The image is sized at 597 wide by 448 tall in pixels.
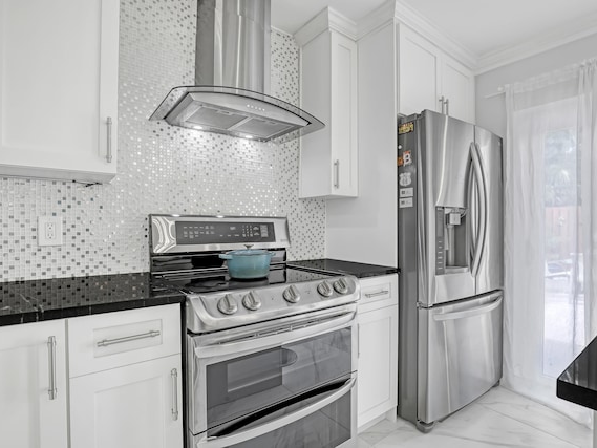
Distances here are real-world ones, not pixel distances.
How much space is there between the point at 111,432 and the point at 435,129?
2136 mm

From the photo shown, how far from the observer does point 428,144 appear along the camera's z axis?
2050 mm

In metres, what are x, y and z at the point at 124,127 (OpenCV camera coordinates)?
(-0.91, -0.50, 1.87)

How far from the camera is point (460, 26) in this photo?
2371 millimetres

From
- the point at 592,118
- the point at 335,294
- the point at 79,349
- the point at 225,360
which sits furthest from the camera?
the point at 592,118

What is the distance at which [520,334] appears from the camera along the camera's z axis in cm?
250

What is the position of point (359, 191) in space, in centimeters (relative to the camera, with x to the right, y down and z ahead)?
(43, -23, 244)

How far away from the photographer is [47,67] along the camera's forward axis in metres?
1.36

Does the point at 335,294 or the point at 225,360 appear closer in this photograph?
the point at 225,360

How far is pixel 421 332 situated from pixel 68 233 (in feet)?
6.44

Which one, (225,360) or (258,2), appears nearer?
(225,360)

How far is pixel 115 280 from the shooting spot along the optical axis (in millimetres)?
1684

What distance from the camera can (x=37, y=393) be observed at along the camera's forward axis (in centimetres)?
114

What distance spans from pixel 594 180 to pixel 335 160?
1621 mm

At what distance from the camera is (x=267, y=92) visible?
2.01 meters

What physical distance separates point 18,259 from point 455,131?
245 cm

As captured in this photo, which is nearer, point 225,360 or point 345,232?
point 225,360

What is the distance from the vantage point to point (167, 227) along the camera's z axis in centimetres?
194

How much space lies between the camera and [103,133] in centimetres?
148

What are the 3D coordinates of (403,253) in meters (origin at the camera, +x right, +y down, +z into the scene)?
(0.66, 0.18, 2.17)

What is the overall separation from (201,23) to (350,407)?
2.22 metres

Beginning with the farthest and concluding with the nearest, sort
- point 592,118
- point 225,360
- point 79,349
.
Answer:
1. point 592,118
2. point 225,360
3. point 79,349

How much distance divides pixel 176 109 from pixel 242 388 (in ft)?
4.43
